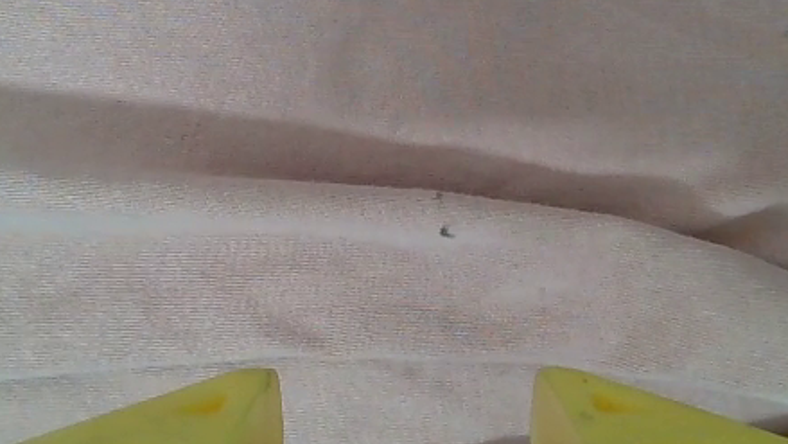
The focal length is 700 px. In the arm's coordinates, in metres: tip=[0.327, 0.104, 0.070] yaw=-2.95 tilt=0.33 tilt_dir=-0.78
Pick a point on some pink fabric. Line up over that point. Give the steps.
Pink fabric: at (415, 160)
Going straight down, the gripper lands at: (454, 261)
Offset right in the image ≈ -0.008 m
Offset up in the image ≈ 0.021 m
Image right, in the arm's axes = (cos(yaw), sin(yaw)) = (cos(-2.95), sin(-2.95)) = (-0.982, -0.190)
Image up, in the arm's axes = (-sin(yaw), cos(yaw)) = (0.190, -0.982)
Move = offset right × image right + offset up × image up = -0.008 × (-0.982, -0.190) + 0.021 × (0.190, -0.982) = (0.012, -0.019) m
Goal = tip + move = (0.327, 0.104) + (0.012, -0.019) = (0.339, 0.085) m
Length of the move = √(0.012² + (-0.019)²) = 0.022 m
Lined up before moving (within 0.02 m)? 0.022 ≥ 0.02, so no
